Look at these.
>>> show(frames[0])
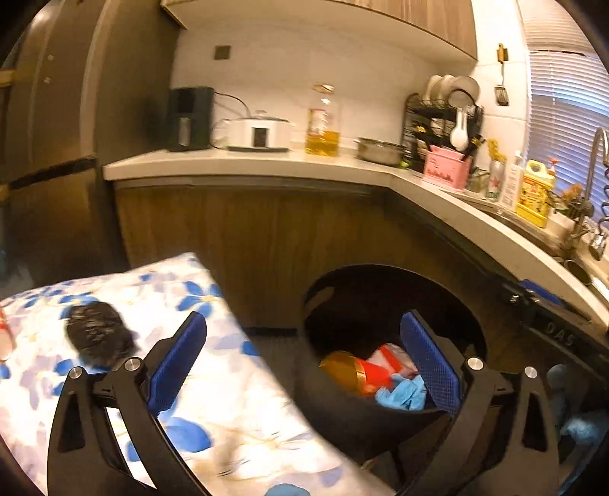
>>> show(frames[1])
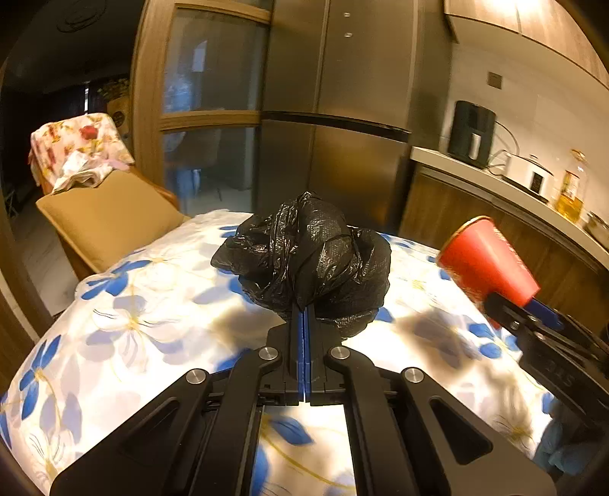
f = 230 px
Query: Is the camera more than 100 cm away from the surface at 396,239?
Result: No
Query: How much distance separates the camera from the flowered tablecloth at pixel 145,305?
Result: 19.2 cm
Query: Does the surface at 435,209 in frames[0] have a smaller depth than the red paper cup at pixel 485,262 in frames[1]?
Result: No
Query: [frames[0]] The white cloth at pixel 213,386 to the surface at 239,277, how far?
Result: 64.0 cm
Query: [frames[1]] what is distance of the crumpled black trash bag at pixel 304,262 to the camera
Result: 11.7 cm
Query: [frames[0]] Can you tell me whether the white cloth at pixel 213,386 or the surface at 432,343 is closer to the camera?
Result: The surface at 432,343
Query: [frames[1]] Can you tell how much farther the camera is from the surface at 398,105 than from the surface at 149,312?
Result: 40.6 cm
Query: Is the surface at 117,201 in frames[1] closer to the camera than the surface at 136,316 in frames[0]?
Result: No
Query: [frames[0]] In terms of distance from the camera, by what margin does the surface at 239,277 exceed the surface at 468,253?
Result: 43.4 cm
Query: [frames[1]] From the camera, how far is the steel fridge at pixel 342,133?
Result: 76.3 cm
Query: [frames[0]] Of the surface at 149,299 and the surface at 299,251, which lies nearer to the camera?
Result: The surface at 149,299
